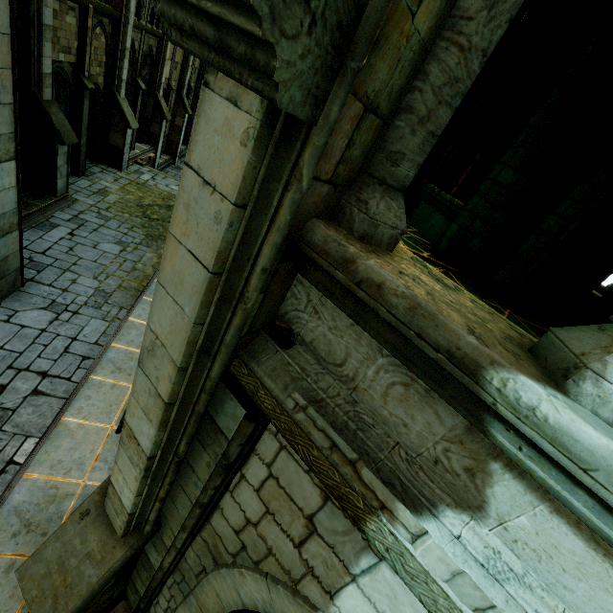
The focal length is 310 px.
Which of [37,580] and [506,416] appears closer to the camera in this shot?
[506,416]

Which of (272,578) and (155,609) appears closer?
(272,578)

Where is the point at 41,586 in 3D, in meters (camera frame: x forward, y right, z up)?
(3.07, -2.65, -2.80)

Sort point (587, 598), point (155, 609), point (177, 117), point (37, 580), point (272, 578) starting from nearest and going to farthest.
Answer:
point (587, 598)
point (272, 578)
point (37, 580)
point (155, 609)
point (177, 117)

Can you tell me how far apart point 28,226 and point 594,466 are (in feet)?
47.5

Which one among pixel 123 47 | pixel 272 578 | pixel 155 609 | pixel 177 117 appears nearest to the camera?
pixel 272 578

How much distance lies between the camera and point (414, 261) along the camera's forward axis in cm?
178

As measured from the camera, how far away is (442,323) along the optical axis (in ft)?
4.10

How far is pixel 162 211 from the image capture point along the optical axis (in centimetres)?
1532

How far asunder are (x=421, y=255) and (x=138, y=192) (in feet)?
53.4

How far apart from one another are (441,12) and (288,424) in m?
2.05

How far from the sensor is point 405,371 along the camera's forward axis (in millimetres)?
1529

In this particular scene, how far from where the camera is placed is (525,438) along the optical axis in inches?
46.4

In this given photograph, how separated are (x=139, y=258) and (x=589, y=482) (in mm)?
13335

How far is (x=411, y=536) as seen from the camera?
1451 mm

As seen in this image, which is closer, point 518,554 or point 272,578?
point 518,554

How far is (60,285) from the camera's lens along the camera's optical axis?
30.1 ft

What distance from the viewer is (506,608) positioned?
134cm

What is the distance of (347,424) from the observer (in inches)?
67.1

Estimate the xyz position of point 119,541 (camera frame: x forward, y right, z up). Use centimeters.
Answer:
(304, -186, -234)

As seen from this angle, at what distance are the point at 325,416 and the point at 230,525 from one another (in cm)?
144

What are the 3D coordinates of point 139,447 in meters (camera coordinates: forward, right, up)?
(2.32, -1.27, -1.07)

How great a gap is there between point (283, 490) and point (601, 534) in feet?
4.96
